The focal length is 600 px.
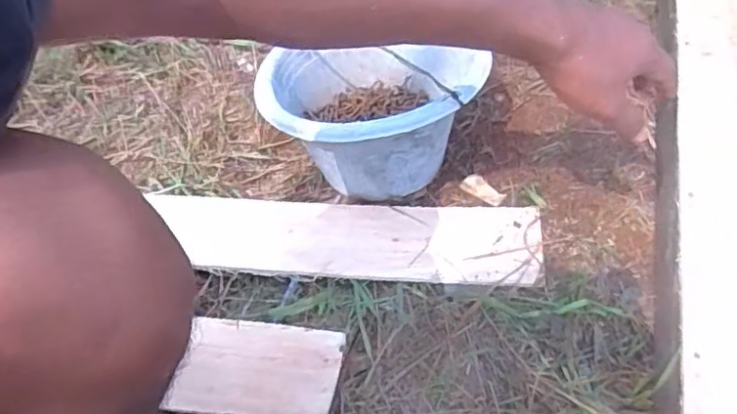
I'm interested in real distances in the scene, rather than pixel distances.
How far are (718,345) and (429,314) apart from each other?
27.0cm

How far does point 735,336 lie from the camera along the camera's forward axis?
0.54 meters

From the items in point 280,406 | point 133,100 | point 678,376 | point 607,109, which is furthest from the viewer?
point 133,100

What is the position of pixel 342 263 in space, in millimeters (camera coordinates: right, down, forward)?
(-29, 63, 670)

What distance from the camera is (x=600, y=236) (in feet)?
2.19

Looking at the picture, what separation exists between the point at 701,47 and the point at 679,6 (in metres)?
0.08

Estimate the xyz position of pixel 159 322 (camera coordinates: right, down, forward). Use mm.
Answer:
(-80, 44, 229)

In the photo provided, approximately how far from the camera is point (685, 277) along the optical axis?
57.1 cm

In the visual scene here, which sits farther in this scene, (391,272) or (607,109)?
(391,272)

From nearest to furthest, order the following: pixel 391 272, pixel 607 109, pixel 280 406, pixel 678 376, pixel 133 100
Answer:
pixel 607 109
pixel 678 376
pixel 280 406
pixel 391 272
pixel 133 100

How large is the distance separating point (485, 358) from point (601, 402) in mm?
117

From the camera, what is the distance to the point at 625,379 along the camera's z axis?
1.929 ft

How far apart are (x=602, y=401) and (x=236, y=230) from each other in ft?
1.42

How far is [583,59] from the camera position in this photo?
15.52 inches

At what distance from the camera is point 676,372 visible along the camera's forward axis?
52.2 centimetres

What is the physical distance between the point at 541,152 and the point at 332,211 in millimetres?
272

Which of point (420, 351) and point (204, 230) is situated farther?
point (204, 230)

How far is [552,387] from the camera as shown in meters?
0.58

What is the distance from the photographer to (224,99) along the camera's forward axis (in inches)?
35.38

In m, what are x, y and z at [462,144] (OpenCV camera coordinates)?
(0.122, -0.082, 0.773)

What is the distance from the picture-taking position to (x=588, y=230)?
672 millimetres

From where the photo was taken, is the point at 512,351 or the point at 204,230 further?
the point at 204,230

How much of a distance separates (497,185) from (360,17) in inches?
16.96
